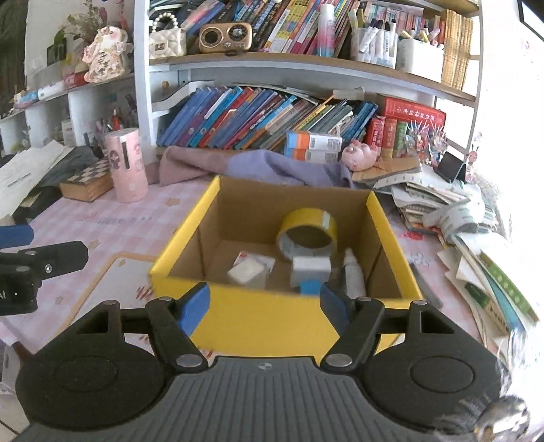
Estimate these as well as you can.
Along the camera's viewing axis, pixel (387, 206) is 55.8cm out.
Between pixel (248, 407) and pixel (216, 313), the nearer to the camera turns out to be pixel (248, 407).
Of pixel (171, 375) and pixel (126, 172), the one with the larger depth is pixel (126, 172).
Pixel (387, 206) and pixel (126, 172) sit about 61.4cm from each other.
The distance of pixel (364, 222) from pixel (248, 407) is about 36.9cm.
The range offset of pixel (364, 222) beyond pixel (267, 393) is 32.6cm.
